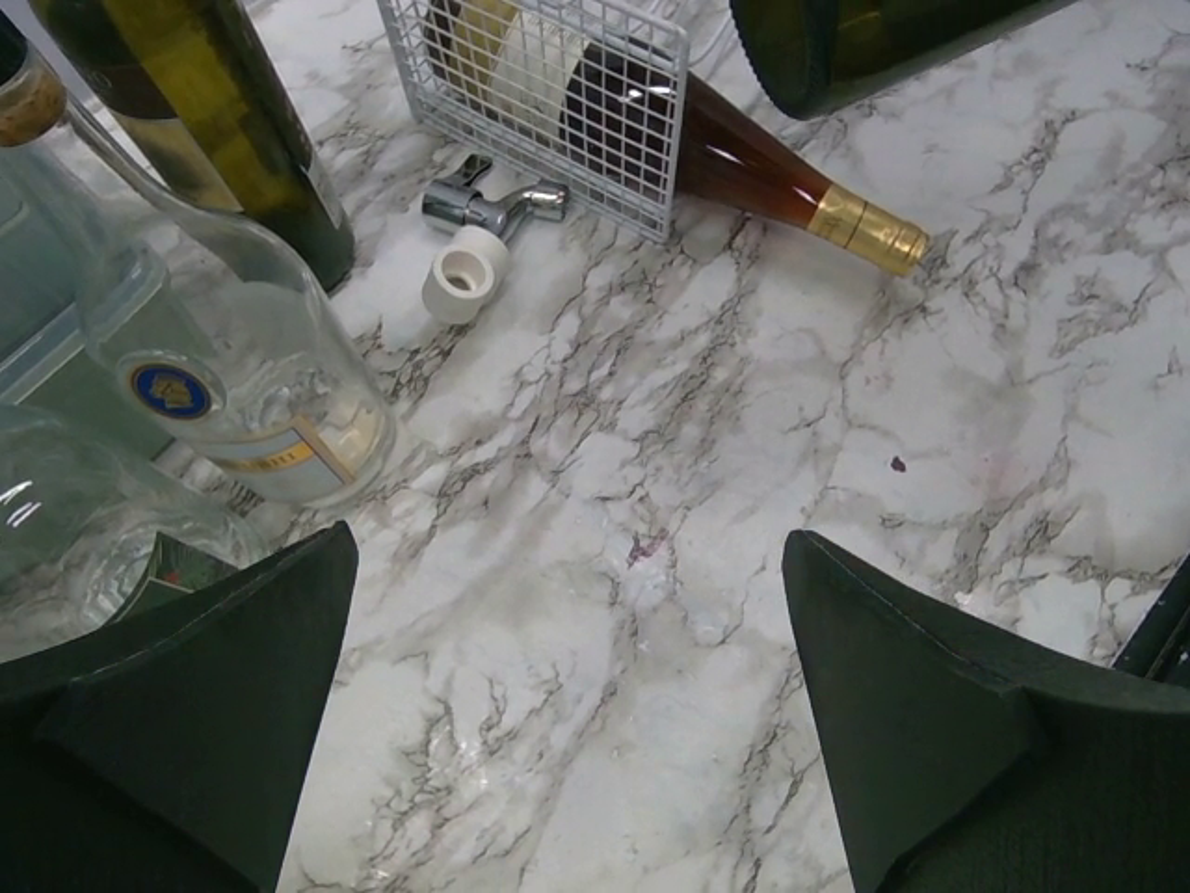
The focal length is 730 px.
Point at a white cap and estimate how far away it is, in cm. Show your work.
Position in the image: (469, 268)
Endpoints: (438, 253), (490, 298)
Apparent span = √((490 - 438)² + (298 - 253)²) = 69 px
True span ≈ 3.7 cm
Depth = focal length · true span / apparent span = 730 · 3.7 / 69 = 39.1 cm
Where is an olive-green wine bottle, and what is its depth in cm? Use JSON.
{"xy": [820, 54], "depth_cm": 22.1}
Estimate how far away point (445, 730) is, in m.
0.35
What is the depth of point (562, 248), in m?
0.46
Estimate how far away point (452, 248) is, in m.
0.39
